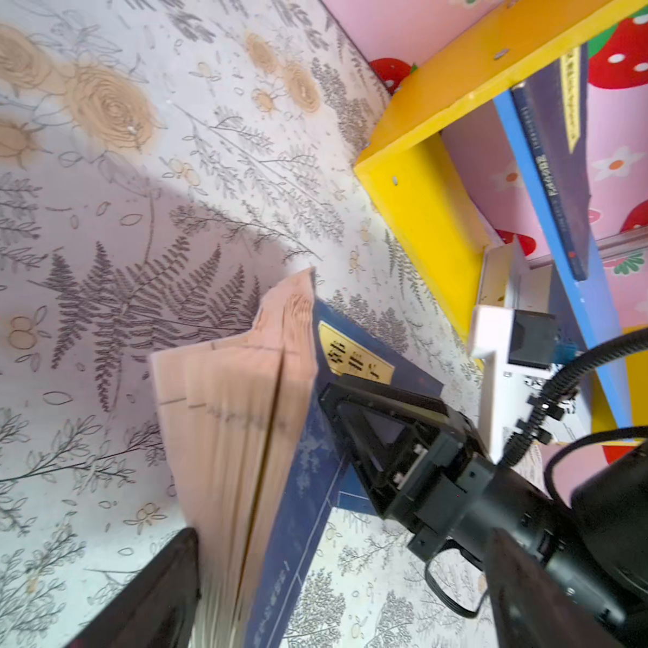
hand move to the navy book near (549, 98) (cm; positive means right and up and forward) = [17.0, 12.0, 28.1]
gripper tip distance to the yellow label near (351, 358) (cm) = 19.4
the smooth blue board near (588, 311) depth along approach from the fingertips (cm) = 29.9
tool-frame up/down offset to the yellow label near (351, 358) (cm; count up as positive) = -5.2
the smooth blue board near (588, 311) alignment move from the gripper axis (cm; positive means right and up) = [26.9, -6.2]
